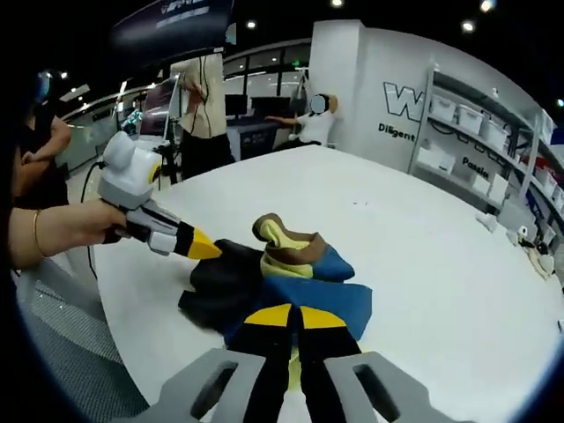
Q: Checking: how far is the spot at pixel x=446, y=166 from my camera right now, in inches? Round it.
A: The spot at pixel x=446, y=166 lies at roughly 60 in from the camera.
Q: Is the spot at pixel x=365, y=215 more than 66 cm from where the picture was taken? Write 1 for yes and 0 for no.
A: 0
